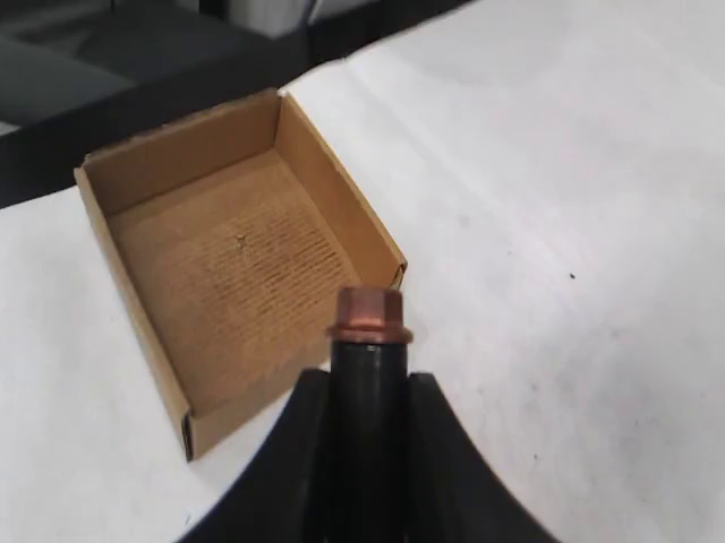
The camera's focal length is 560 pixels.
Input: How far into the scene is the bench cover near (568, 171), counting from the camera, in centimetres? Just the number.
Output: 43.7
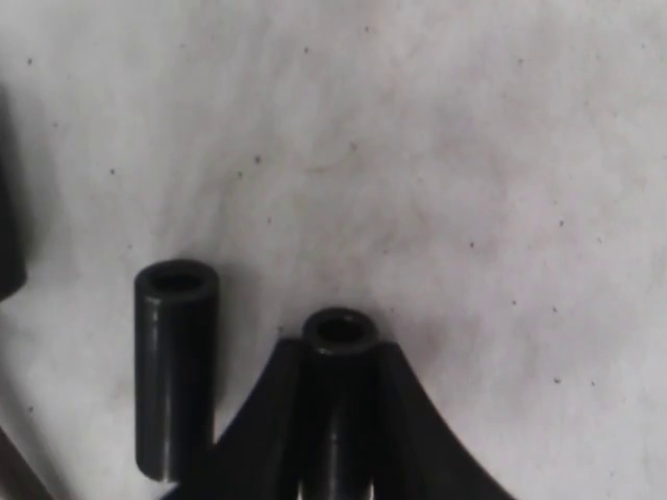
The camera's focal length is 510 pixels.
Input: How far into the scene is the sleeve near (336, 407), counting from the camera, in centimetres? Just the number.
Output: 10.0
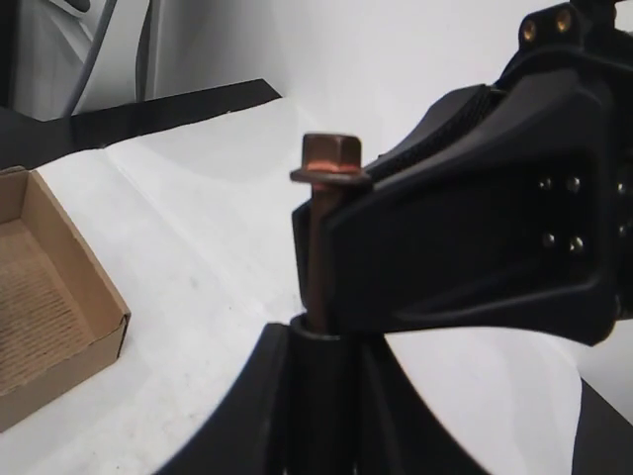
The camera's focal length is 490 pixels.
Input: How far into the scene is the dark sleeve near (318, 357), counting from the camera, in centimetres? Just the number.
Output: 10.0
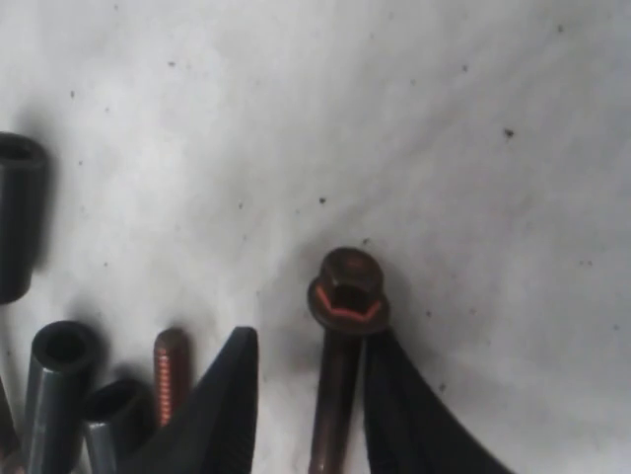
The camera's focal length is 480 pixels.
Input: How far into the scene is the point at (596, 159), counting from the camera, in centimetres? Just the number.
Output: 9.3
